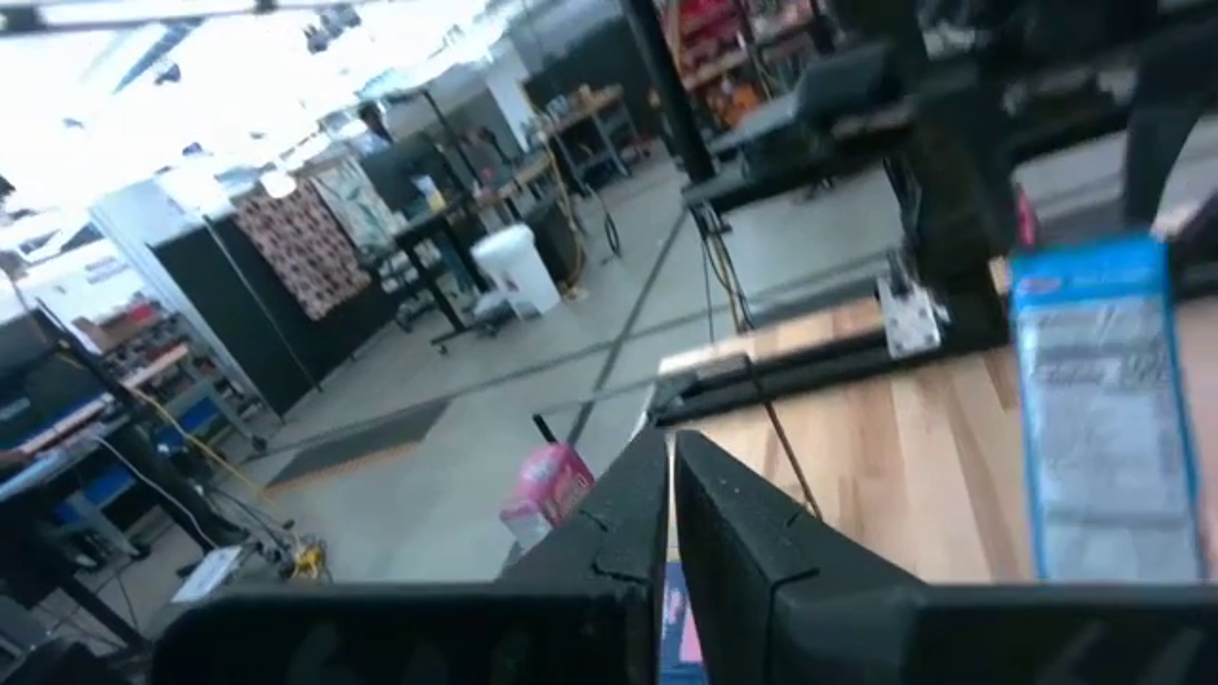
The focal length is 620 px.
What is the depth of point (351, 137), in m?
5.13
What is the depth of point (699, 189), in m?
1.12
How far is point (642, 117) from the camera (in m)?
5.72
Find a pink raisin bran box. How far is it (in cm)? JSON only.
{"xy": [556, 476], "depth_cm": 47.1}
